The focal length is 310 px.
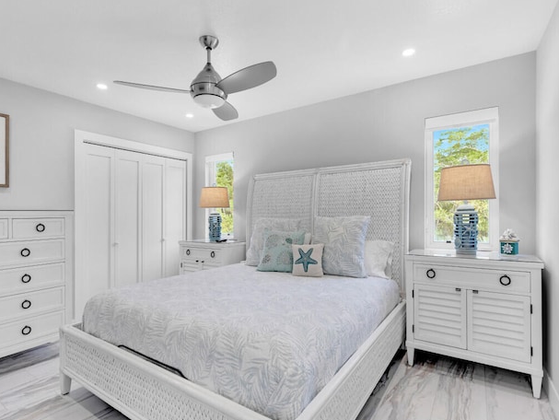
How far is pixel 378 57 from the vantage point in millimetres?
2536

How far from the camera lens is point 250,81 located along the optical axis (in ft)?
6.87

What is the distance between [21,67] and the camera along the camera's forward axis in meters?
2.69

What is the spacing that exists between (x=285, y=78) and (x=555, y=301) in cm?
264

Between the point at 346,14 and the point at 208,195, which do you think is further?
the point at 208,195

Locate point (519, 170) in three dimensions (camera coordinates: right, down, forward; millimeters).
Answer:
(1917, -312, 2483)

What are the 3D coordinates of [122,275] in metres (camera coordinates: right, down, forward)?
(-1.93, 0.81, 3.87)

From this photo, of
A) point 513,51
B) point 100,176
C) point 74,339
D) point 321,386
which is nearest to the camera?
point 321,386

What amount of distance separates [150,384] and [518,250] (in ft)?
8.55

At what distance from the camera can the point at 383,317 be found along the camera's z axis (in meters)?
2.19

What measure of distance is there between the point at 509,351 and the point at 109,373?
2.52 meters

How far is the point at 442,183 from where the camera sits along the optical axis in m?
2.45

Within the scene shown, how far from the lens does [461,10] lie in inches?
77.0

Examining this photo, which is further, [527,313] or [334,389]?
[527,313]

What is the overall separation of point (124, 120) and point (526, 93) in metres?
4.13

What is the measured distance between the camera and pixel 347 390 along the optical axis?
149cm

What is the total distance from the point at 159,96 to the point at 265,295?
100 inches

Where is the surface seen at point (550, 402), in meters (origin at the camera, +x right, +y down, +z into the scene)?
(1.68, 1.20, 1.92)

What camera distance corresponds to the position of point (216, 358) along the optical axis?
4.44 ft

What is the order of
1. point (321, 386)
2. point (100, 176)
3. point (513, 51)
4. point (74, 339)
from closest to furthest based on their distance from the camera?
point (321, 386)
point (74, 339)
point (513, 51)
point (100, 176)

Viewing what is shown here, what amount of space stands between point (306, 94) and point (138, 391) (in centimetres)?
293

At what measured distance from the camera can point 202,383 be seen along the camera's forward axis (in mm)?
1379

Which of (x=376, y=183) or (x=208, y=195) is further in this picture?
(x=208, y=195)
